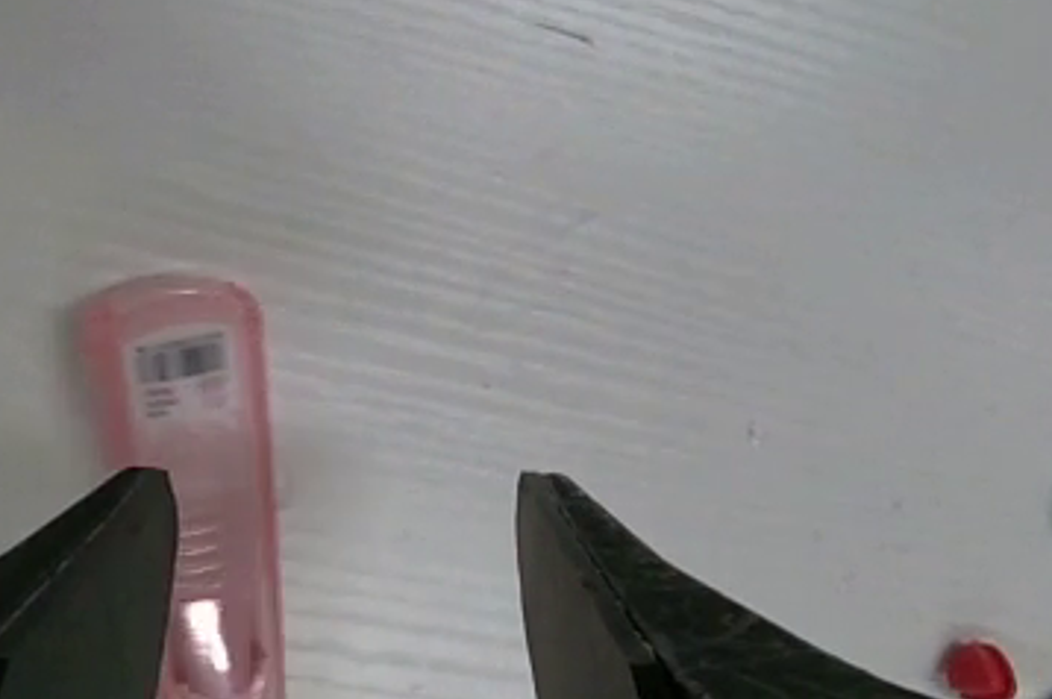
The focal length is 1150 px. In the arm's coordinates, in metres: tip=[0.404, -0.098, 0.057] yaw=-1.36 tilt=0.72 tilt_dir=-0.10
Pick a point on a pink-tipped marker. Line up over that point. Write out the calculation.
Pink-tipped marker: at (174, 350)
Going straight down, the gripper lands at: (282, 412)
Error right in the picture ≈ -0.018 m
Error up in the picture ≈ 0.012 m
Picture right, in the arm's axes = (cos(yaw), sin(yaw)) = (cos(-1.36), sin(-1.36)) = (0.209, -0.978)
Picture up, in the arm's axes = (-sin(yaw), cos(yaw)) = (0.978, 0.209)
Move = error right * picture right + error up * picture up = -0.018 * (0.209, -0.978) + 0.012 * (0.978, 0.209) = (0.008, 0.020) m
New position = tip + move = (0.404, -0.098) + (0.008, 0.020) = (0.412, -0.078) m
Distance to move = sqrt(0.008^2 + 0.020^2) = 0.022 m
Lined up before moving (within 0.02 m)? 0.022 >= 0.02, so no
